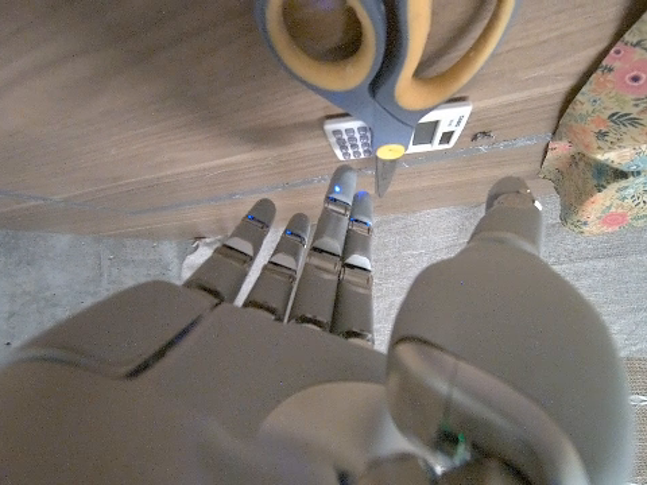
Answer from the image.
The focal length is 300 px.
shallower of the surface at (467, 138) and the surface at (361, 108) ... The surface at (361, 108)
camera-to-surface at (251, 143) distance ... 9 inches
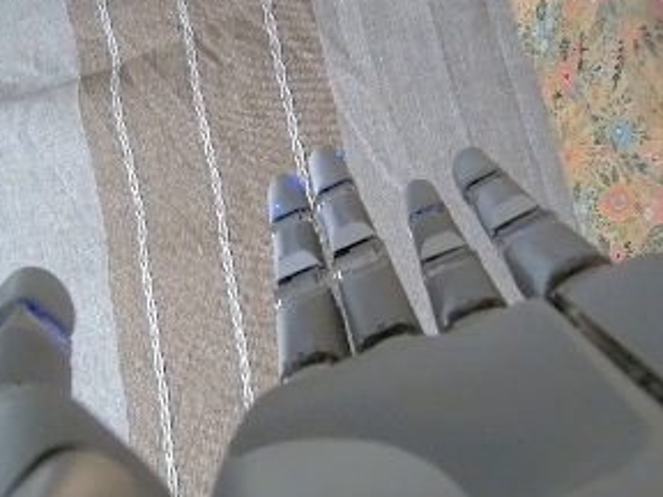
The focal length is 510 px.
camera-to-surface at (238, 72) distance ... 24 inches
